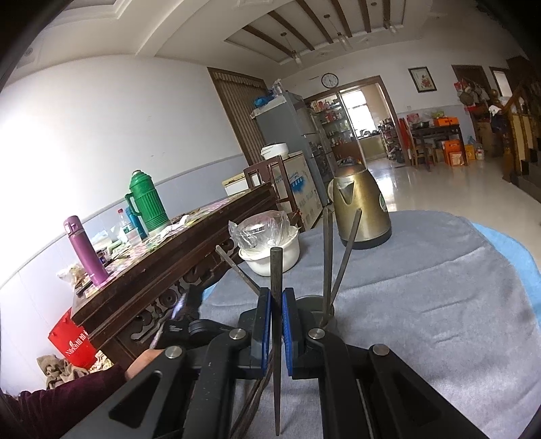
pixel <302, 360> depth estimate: 2.7 inches.
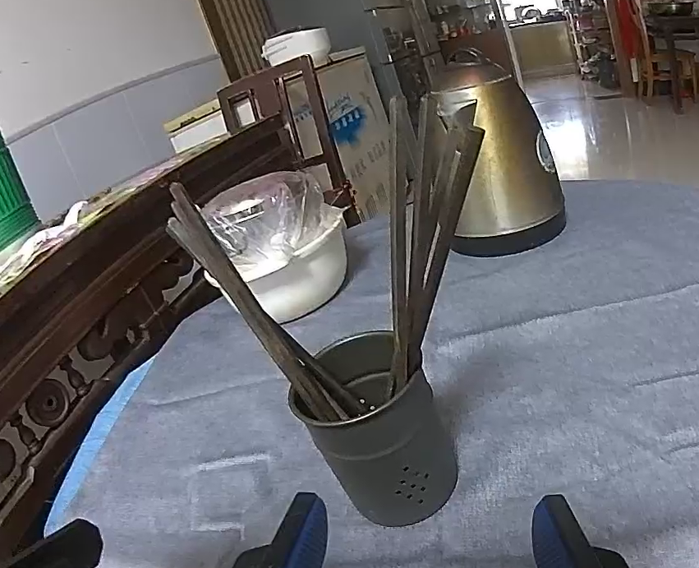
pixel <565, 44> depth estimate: 167.5 inches.
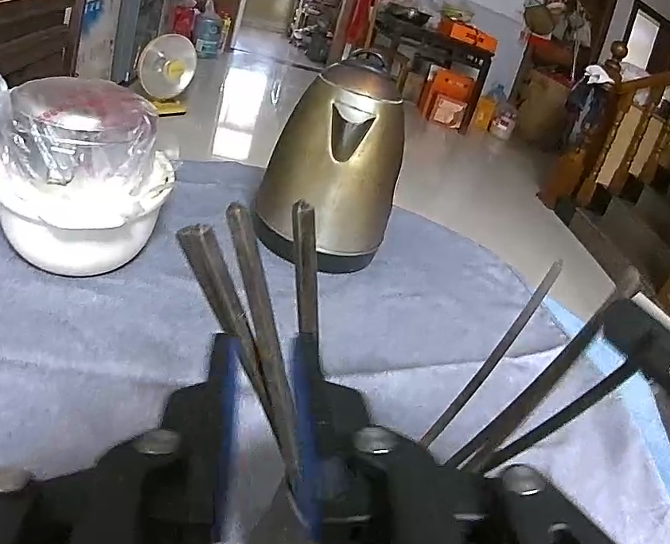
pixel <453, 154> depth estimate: 135.7 inches.
